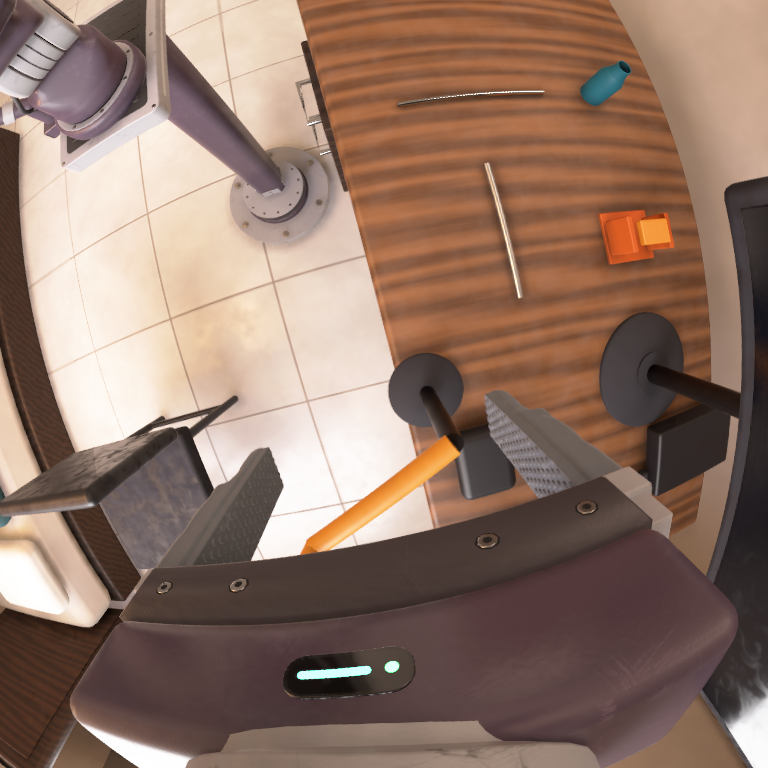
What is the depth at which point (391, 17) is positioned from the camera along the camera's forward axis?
0.428 metres

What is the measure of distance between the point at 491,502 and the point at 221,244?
3.992 ft

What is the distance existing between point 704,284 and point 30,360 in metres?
2.397

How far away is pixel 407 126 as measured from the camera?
48.6 cm

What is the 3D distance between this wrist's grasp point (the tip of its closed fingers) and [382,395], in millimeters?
1169

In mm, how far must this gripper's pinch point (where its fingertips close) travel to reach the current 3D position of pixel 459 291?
421

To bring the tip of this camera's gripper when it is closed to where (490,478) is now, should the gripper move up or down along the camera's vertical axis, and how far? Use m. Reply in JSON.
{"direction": "down", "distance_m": 0.127}

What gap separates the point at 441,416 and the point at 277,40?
63.57 inches

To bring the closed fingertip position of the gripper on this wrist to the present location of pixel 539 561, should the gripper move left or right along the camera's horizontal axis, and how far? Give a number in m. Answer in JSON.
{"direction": "right", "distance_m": 0.028}

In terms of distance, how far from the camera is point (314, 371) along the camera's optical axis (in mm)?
1327

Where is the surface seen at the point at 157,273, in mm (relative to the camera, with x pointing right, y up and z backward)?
(-882, 430, -1224)

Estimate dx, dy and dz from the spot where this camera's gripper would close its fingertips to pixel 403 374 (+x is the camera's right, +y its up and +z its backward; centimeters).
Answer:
(3.2, 4.4, -38.4)

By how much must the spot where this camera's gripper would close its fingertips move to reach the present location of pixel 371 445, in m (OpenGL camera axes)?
(-0.045, -0.203, -1.214)

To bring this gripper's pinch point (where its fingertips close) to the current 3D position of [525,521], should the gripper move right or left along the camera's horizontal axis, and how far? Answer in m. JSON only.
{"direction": "right", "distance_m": 0.029}

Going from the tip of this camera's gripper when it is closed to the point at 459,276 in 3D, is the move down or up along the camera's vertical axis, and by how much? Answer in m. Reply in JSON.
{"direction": "up", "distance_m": 0.193}

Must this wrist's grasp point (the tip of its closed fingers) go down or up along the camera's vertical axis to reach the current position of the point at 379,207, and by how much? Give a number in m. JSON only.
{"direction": "up", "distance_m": 0.295}

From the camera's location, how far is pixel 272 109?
1089mm

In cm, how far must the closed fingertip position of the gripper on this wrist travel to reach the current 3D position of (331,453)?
125.7

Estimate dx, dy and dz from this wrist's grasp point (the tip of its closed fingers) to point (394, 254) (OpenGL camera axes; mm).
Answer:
(18, 224, -352)

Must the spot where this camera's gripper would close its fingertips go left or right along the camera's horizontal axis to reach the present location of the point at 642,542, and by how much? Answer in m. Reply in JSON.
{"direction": "right", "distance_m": 0.044}
